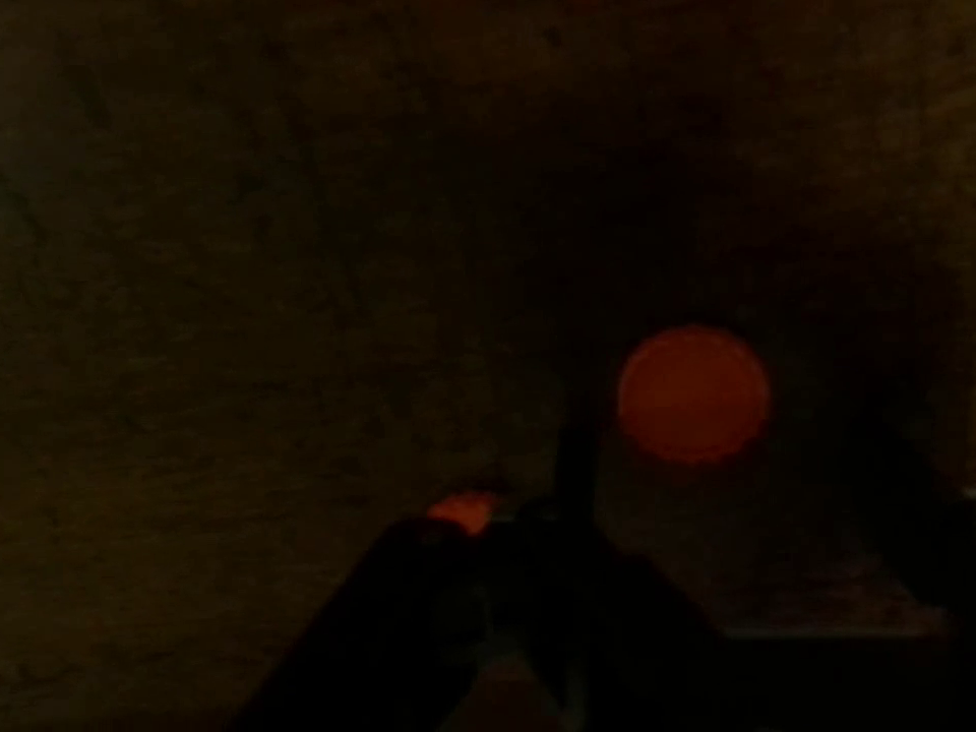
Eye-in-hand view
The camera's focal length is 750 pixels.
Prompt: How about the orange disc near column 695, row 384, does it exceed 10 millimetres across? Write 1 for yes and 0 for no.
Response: 1

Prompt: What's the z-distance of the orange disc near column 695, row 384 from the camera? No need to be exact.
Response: 152 millimetres

